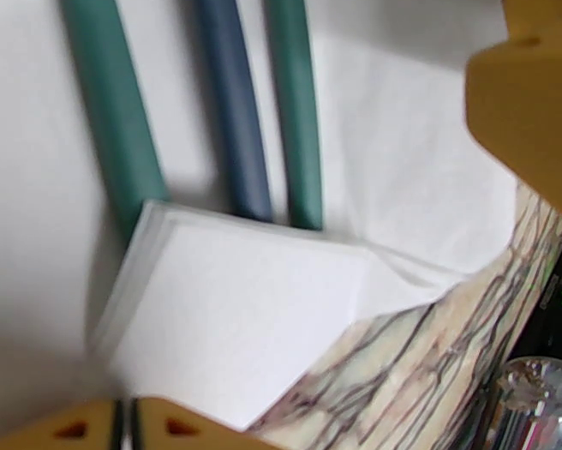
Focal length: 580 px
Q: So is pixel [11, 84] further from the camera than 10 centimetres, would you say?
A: No.
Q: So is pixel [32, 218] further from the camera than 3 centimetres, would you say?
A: Yes.
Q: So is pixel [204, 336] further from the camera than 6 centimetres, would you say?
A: Yes.
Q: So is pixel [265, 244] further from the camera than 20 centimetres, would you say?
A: No.
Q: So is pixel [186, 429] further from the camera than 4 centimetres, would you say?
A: Yes.
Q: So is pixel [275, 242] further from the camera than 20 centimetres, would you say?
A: No.
